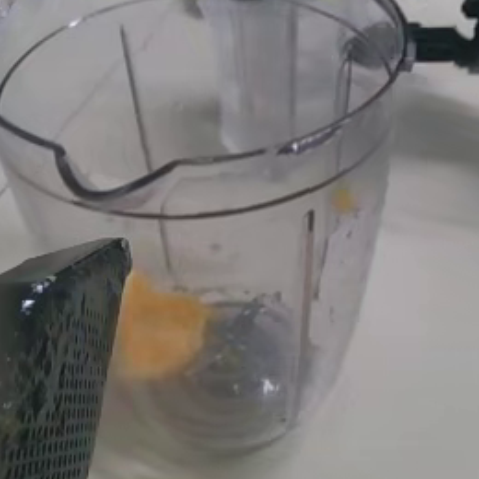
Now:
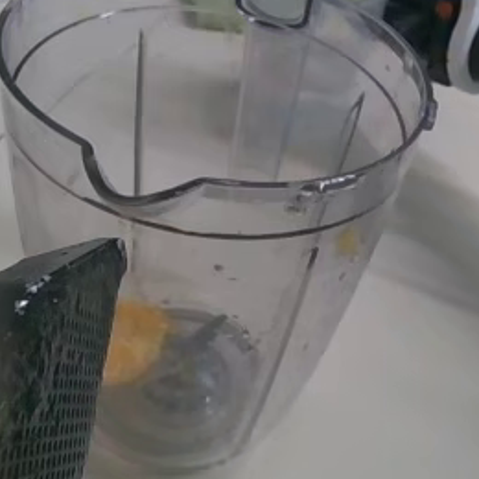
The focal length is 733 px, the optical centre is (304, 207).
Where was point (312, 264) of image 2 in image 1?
[312, 227]
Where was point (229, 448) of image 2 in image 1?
[289, 424]
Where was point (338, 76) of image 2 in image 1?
[327, 35]
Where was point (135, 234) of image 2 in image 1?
[126, 228]
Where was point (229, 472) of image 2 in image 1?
[292, 448]
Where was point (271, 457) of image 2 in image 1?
[333, 427]
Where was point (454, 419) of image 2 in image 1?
out of view
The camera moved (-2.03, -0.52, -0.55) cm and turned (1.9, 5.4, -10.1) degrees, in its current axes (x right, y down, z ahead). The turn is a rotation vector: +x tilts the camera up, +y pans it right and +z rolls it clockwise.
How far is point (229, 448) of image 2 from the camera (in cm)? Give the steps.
In image 1: (289, 424)
Lens distortion: small
Corrected for the turn = (289, 424) rotated by (-1.9, -5.4, 10.1) degrees = (179, 440)
Disparity in x = 179 - 229 = -50 px
Pixels from centre = 179 - 304 = -125 px
Depth = (focal length * move right - pixels from centre * move ahead) / disparity = (733 * (-2.03) - (-125) * (-0.55)) / (-50) = (-1487.99 - 68.75) / (-50) = -1556.74 / (-50) = 31.1 cm
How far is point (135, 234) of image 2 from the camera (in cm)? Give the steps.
In image 1: (126, 228)
Lens distortion: small
Corrected for the turn = (126, 228) rotated by (-1.9, -5.4, 10.1) degrees = (48, 215)
Disparity in x = 48 - 135 = -87 px
Pixels from centre = 48 - 304 = -256 px
Depth = (focal length * move right - pixels from centre * move ahead) / disparity = (733 * (-2.03) - (-256) * (-0.55)) / (-87) = (-1487.99 - 140.8) / (-87) = -1628.79 / (-87) = 18.7 cm
